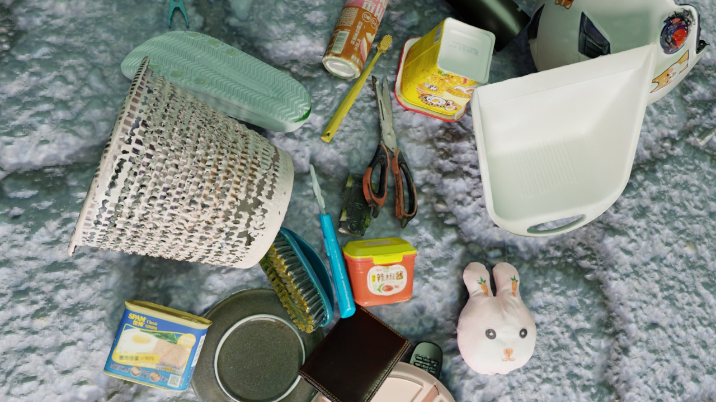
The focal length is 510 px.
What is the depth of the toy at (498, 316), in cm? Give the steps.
Edge pixels: (500, 262), (500, 374)
Actual span parallel to the image plane: about 16.1 cm
Apparent span = 374 - 262 = 112 px
Distance from the camera = focal length * actual span / apparent span = 510 * 16.1 / 112 = 73.3 cm
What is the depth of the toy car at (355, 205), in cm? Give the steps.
Edge pixels: (362, 174), (351, 235)
Actual span parallel to the image plane: about 8.6 cm
Apparent span = sqrt((362 - 351)^2 + (235 - 174)^2) = 62 px
Distance from the camera = focal length * actual span / apparent span = 510 * 8.6 / 62 = 70.7 cm
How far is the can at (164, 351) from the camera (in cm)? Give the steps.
Edge pixels: (116, 332), (198, 359)
Actual span parallel to the image plane: about 10.2 cm
Apparent span = sqrt((198 - 116)^2 + (359 - 332)^2) = 86 px
Distance from the camera = focal length * actual span / apparent span = 510 * 10.2 / 86 = 60.5 cm
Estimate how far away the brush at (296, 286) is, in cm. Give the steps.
Edge pixels: (275, 236), (327, 324)
Actual span parallel to the image plane: about 13.3 cm
Apparent span = sqrt((327 - 275)^2 + (324 - 236)^2) = 102 px
Distance from the camera = focal length * actual span / apparent span = 510 * 13.3 / 102 = 66.5 cm
